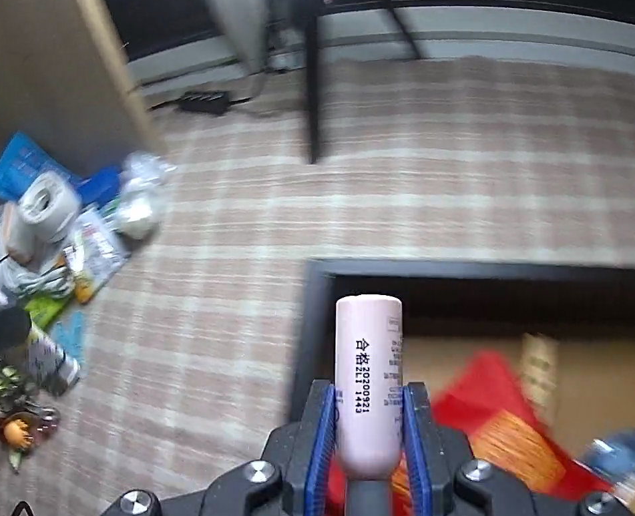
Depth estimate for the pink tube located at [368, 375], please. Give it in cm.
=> 10.2 centimetres
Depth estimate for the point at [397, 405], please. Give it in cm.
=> 10.3 centimetres
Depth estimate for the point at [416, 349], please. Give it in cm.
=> 21.8 centimetres
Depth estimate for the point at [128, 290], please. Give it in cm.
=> 29.6 centimetres
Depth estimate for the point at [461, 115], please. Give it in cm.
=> 29.0 centimetres
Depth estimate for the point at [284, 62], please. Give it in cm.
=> 37.3 centimetres
